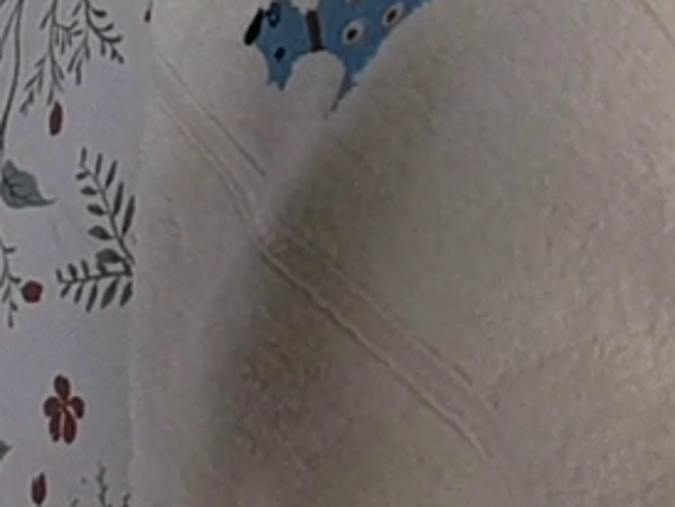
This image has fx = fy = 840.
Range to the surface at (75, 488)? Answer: About 201 mm
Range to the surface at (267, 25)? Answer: About 169 mm
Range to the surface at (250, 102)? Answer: About 166 mm
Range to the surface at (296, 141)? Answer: About 153 mm
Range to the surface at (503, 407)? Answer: About 122 mm
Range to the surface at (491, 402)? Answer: About 123 mm
